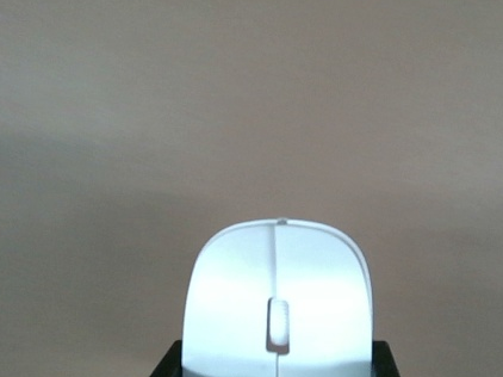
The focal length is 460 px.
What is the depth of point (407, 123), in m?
0.299
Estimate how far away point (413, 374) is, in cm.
31.5
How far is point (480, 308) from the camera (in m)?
0.312
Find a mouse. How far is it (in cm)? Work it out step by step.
Location: (277, 357)
Opposite edges: (182, 351), (371, 351)
Apparent span = 371 - 182 = 189 px
Real span: about 5.4 cm
Distance = focal length * real span / apparent span = 460 * 5.4 / 189 = 13.1 cm
